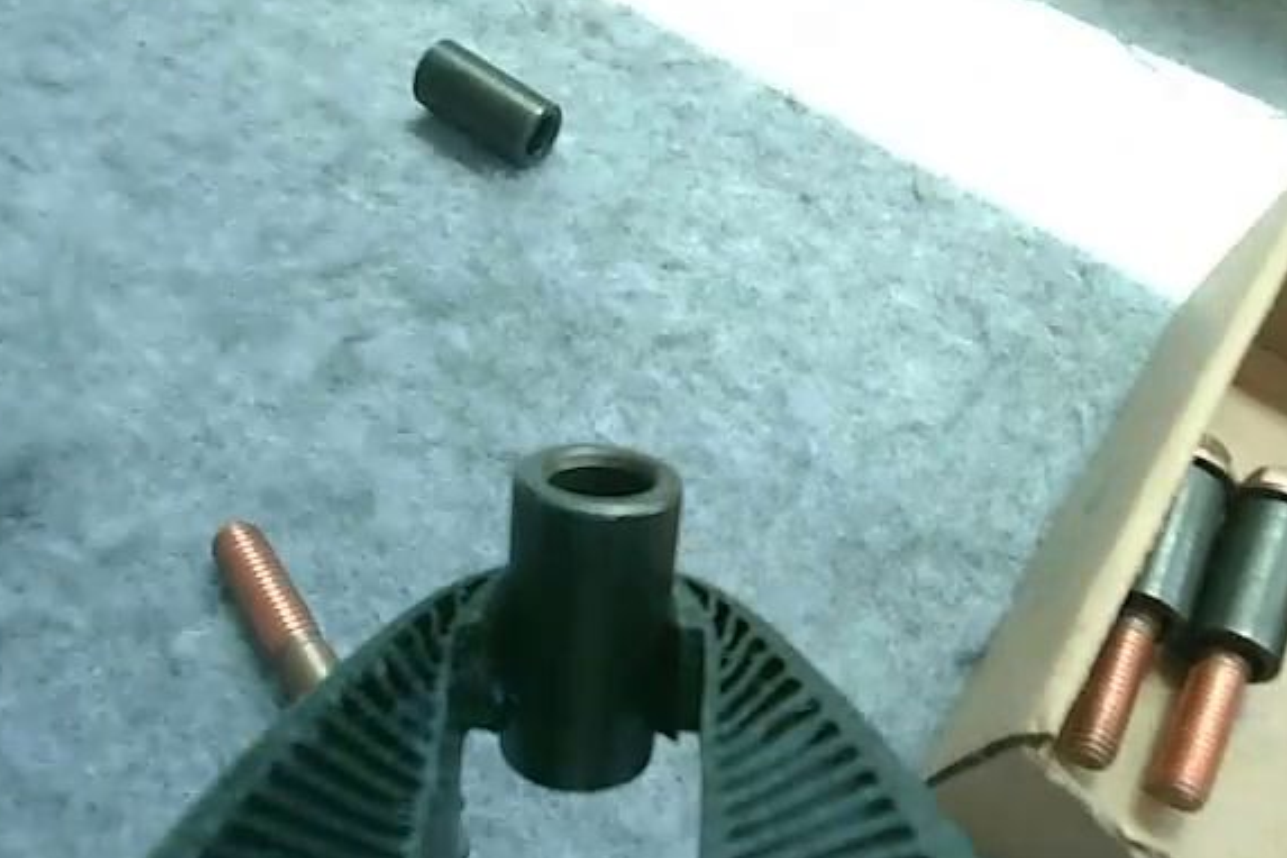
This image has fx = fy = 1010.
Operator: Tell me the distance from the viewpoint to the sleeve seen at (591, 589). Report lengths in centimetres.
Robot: 10.7 centimetres
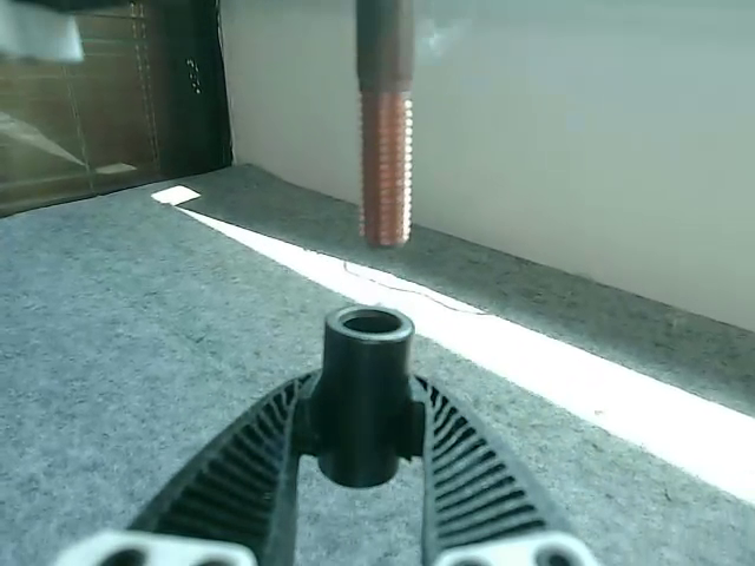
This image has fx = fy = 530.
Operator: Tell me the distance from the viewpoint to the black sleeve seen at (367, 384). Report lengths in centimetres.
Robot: 10.8 centimetres
